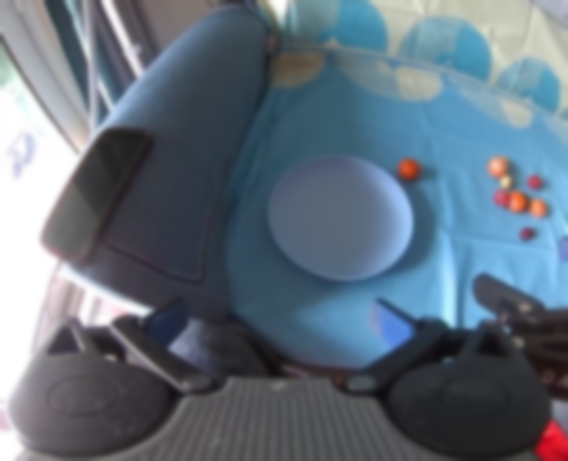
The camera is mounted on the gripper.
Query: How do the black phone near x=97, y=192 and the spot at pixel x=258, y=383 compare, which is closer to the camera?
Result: The nearer one is the spot at pixel x=258, y=383.
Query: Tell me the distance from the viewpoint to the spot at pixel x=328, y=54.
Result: It's roughly 57.0 centimetres from the lens.
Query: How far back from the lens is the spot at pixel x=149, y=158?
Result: The spot at pixel x=149, y=158 sits about 27.0 centimetres away.
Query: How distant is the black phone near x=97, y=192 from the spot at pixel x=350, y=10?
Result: Somewhere around 62.5 centimetres.
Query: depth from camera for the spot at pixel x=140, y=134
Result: It's about 26.8 centimetres away.
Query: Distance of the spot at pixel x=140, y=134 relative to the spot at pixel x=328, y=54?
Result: approx 51.2 centimetres
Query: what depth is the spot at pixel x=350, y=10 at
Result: Depth: 47.5 centimetres.
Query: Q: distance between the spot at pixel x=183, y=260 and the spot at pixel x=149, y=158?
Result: About 11.8 centimetres, straight-line.
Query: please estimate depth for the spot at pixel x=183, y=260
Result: 28.6 centimetres from the camera.
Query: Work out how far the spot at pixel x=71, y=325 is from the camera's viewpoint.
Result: Roughly 7.4 centimetres.
